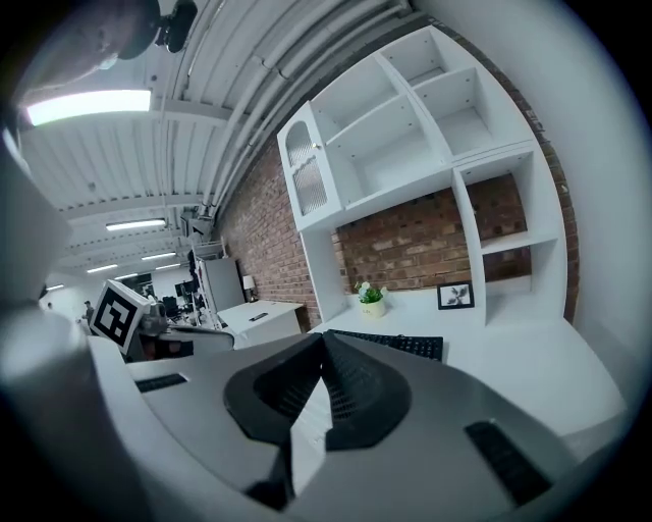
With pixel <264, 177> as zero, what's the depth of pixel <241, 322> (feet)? Just about -1.3 feet.
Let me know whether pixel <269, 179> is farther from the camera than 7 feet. No.
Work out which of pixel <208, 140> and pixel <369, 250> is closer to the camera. Pixel <369, 250> is nearer the lens.
